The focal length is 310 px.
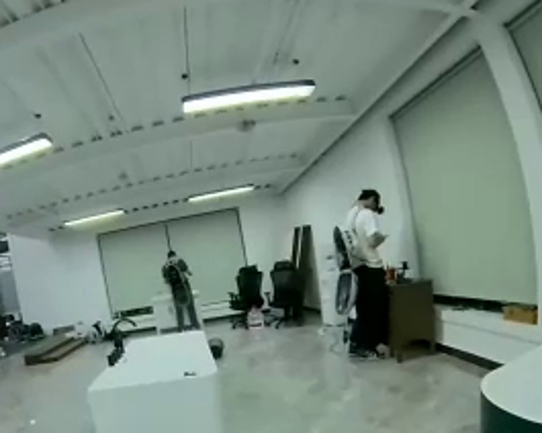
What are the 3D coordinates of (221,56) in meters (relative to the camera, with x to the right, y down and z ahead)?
(-0.325, -1.344, 2.648)

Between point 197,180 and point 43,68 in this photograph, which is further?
point 197,180

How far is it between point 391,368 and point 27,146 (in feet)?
12.391

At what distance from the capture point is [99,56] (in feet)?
6.946

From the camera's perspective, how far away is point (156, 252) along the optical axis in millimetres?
4976

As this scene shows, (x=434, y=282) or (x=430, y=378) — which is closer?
(x=430, y=378)

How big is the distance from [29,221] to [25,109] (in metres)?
2.697

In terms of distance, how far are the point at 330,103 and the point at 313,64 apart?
856 millimetres

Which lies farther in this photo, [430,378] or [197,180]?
[197,180]

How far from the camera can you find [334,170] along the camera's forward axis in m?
5.015

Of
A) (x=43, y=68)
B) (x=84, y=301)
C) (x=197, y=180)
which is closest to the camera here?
(x=43, y=68)

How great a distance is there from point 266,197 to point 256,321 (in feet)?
7.429

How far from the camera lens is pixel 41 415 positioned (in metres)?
1.848

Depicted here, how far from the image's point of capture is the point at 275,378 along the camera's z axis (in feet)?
8.801

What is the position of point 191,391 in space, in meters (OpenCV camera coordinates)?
(-0.360, 0.871, 1.364)

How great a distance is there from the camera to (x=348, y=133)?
4.540 meters

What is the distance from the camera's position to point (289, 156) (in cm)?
561.7

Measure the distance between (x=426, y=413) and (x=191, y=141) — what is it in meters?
3.800

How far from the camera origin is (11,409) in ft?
6.341

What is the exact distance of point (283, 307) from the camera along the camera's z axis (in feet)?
18.007

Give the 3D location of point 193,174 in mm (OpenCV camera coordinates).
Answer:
(-1227, -721, 5196)

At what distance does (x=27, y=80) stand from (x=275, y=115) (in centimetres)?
250.2

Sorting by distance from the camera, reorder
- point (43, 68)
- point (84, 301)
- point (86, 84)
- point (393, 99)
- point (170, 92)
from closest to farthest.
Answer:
point (43, 68), point (86, 84), point (170, 92), point (393, 99), point (84, 301)
